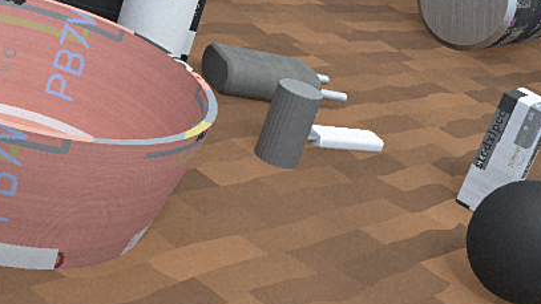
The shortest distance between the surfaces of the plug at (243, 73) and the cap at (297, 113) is 42 millimeters.
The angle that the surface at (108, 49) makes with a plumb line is 10°.
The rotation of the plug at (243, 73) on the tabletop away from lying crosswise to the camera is 24°.
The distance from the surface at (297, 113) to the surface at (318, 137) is 42 millimeters.
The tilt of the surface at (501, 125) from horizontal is 90°.
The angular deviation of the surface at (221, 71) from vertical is 0°.
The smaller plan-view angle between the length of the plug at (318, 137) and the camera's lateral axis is 30°.
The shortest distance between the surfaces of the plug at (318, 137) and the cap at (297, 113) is 15 millimeters.
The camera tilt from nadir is 69°.
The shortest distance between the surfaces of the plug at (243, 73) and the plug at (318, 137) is 23 millimeters.
